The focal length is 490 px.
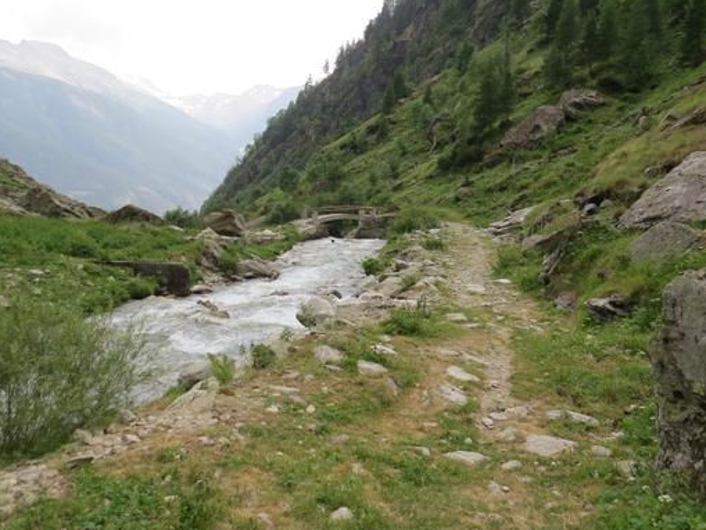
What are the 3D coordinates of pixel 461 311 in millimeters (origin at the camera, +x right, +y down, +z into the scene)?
(3477, 1473, 15997)

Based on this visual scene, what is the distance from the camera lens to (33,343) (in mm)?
7494

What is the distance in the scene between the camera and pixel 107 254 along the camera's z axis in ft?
84.2

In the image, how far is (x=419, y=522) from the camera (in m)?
5.90

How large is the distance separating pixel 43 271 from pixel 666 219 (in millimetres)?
23386

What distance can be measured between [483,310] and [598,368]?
5944mm

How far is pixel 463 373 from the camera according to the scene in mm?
11101

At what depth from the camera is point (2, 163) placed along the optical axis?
156ft

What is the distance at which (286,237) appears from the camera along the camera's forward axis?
47.5 m

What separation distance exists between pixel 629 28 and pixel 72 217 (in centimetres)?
6192

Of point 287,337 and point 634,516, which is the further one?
point 287,337

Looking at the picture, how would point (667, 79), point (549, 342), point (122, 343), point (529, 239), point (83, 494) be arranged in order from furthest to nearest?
point (667, 79) > point (529, 239) > point (549, 342) > point (122, 343) > point (83, 494)

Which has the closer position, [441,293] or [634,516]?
[634,516]

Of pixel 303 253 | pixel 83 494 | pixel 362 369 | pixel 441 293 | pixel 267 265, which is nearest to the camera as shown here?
pixel 83 494

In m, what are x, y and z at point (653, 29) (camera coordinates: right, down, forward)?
(35.81, -28.01, 57.64)

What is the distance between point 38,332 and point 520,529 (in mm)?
7221

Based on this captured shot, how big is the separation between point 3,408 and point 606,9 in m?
72.6

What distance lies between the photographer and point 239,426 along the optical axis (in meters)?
7.73

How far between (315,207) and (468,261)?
4810 cm

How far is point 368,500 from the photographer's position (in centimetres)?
623

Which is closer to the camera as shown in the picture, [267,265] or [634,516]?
[634,516]

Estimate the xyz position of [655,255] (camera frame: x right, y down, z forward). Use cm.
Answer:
(800, -25, 1312)

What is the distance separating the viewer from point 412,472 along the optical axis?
23.1 feet
